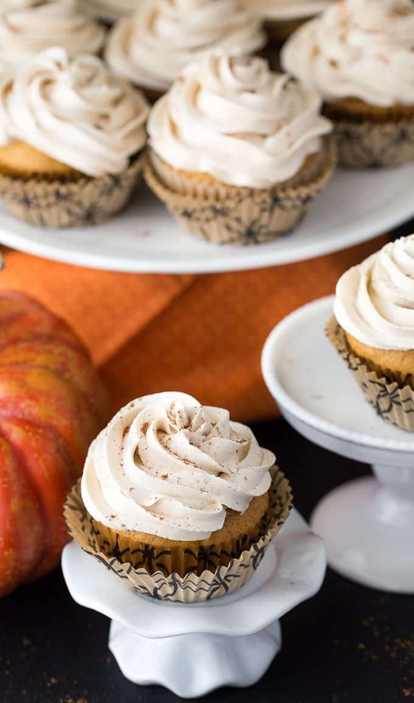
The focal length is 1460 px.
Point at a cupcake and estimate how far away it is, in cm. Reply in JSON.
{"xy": [180, 491], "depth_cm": 49.1}
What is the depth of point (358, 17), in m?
0.68
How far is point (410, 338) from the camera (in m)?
0.51
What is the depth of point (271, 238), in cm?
64.5
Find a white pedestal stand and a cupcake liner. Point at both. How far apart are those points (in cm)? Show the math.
White pedestal stand: pixel (203, 626), depth ≈ 49.2 cm
Cupcake liner: pixel (191, 580), depth ≈ 49.4 cm
Gap across the image ≈ 1.5 cm
Depth gap = 49.4 - 49.2 = 0.2 cm
Distance = √(gap across the image² + depth gap²) = √(1.5² + 0.2²) = 1.5 cm
